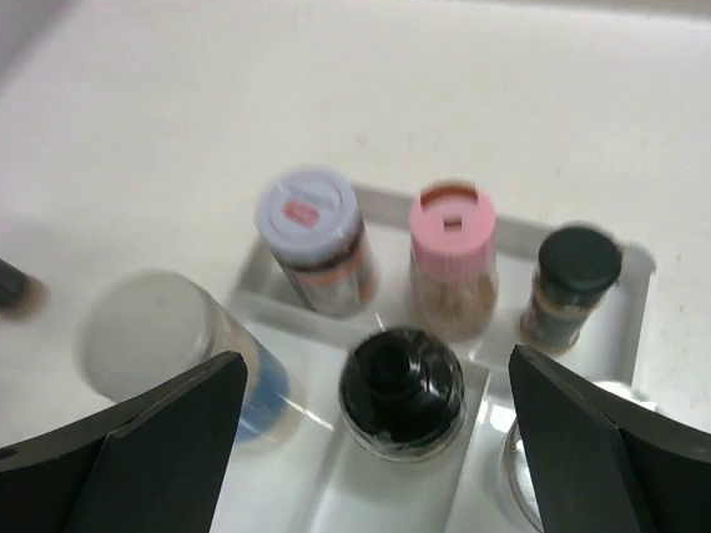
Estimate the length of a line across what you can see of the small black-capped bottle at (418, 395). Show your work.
Actual size ≈ 5.6 cm
Edge pixels: (339, 395), (463, 395)
Size in pixels = 463 - 339 = 124 px
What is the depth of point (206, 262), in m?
0.399
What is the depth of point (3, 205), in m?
0.453
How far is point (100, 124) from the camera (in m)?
0.486
